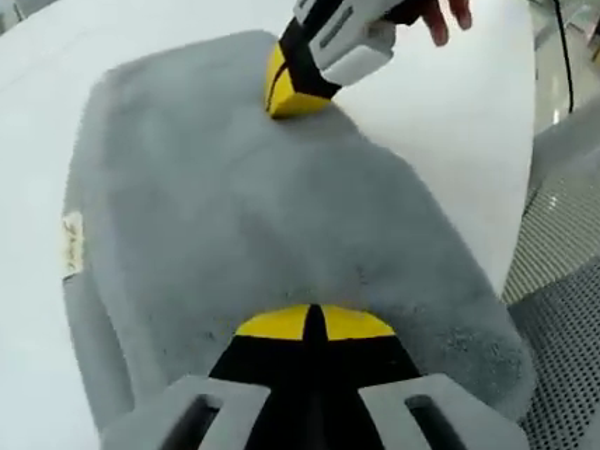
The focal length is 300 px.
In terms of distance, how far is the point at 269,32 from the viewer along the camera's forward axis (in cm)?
25.6

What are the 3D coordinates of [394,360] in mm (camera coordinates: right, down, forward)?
(26, 40, 76)

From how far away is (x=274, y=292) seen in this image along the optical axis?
0.124 metres

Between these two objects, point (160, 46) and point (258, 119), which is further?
point (160, 46)

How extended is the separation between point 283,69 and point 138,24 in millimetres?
305

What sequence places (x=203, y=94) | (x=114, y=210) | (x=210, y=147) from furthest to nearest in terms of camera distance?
(x=203, y=94), (x=210, y=147), (x=114, y=210)

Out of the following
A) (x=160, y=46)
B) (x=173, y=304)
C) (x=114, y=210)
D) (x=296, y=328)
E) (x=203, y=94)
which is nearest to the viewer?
(x=296, y=328)

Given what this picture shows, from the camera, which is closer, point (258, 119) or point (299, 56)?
point (299, 56)

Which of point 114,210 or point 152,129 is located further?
point 152,129

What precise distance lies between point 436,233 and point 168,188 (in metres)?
0.142

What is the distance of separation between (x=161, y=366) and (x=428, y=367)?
0.366 ft

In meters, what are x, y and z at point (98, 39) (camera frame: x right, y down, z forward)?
(-0.279, -0.235, 0.274)

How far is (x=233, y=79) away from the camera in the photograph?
0.207 m

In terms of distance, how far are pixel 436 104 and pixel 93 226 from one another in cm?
26.8

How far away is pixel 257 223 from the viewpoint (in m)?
0.139

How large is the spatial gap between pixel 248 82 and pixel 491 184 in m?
0.195

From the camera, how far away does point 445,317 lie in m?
0.120

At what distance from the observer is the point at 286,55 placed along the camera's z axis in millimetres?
154

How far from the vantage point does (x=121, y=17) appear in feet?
1.040

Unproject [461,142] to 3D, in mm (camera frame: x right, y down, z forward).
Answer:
(124, -60, 197)

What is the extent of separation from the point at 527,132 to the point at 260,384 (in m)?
0.303

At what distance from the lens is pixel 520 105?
24.1 cm

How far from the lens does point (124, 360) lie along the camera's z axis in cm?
10.5
